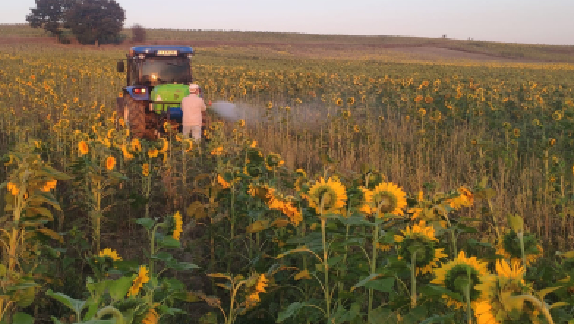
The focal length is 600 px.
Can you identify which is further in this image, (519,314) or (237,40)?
(237,40)

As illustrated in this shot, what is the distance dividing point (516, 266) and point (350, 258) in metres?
1.22

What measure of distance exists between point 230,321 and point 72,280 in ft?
5.83

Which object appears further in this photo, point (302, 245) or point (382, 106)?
point (382, 106)

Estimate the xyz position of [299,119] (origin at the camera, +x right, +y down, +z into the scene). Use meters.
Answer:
(0.26, -0.93, 13.00)

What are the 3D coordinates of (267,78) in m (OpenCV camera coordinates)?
(-0.74, -3.08, 21.92)

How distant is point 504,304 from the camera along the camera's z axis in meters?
1.56

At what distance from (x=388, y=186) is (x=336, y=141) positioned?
741cm

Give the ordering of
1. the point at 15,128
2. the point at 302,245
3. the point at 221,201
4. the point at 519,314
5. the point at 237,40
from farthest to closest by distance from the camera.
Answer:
the point at 237,40 → the point at 15,128 → the point at 221,201 → the point at 302,245 → the point at 519,314

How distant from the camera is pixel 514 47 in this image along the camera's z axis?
247 ft

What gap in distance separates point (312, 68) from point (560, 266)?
31.0m

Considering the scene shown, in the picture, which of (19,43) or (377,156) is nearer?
(377,156)

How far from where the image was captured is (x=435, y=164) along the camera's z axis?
7.93 meters

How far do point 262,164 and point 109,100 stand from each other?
35.3ft

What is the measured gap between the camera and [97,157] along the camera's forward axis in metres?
5.32

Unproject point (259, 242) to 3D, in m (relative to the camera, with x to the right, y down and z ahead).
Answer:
(-0.20, 0.59, 4.44)

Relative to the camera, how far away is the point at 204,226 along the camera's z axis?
5914 mm

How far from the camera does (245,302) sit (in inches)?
113

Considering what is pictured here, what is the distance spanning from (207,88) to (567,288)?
1716 cm

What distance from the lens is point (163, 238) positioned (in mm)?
2693

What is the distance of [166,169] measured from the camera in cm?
681

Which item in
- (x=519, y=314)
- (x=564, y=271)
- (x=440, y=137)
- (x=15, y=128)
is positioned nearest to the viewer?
(x=519, y=314)

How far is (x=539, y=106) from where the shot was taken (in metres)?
12.9
